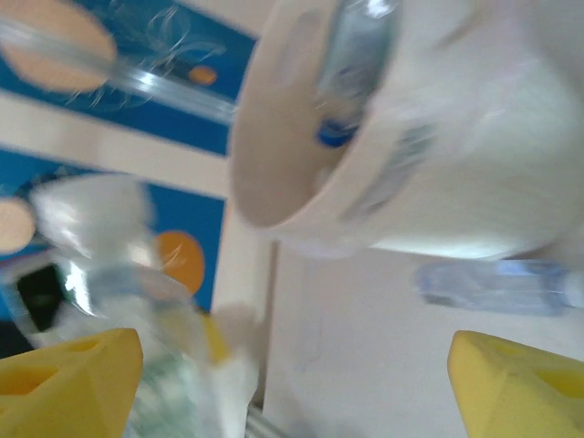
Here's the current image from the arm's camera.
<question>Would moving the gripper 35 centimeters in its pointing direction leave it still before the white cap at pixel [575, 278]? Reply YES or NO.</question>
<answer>NO</answer>
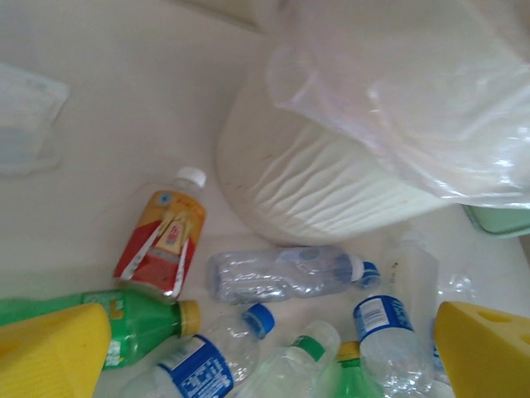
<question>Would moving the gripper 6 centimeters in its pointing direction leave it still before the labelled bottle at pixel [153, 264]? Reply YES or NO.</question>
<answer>YES</answer>
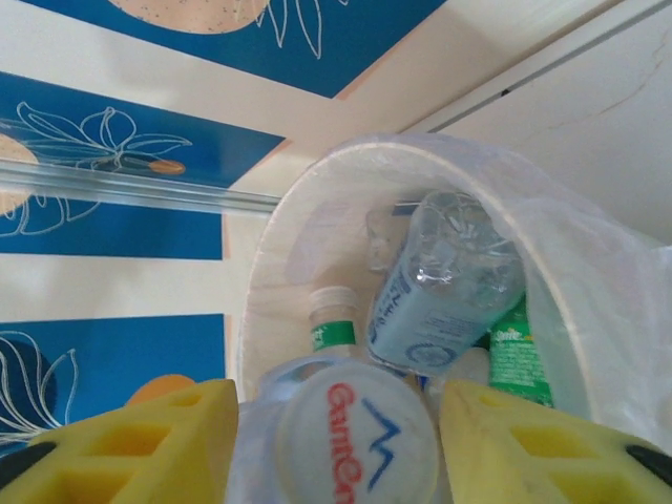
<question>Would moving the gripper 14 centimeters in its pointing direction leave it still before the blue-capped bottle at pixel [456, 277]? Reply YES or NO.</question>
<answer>NO</answer>
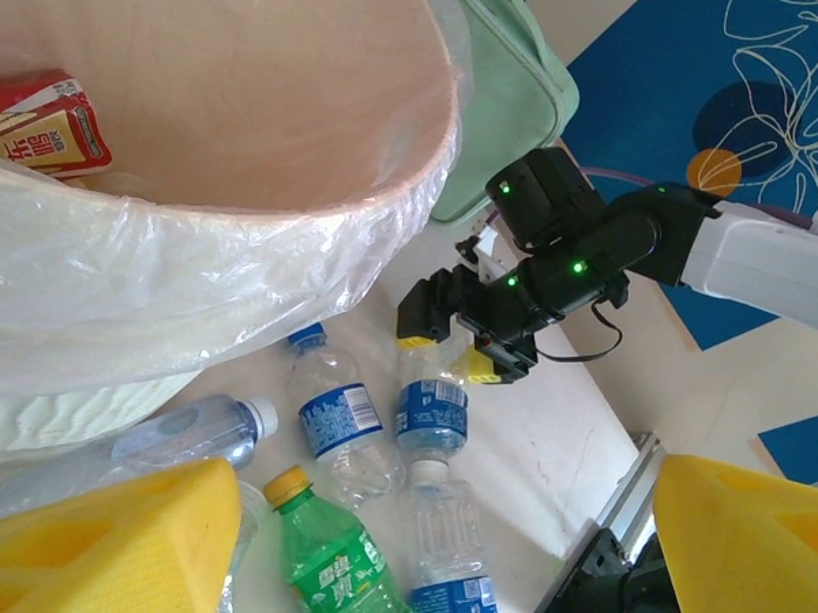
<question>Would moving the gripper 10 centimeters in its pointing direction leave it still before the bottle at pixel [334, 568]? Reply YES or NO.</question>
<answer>YES</answer>
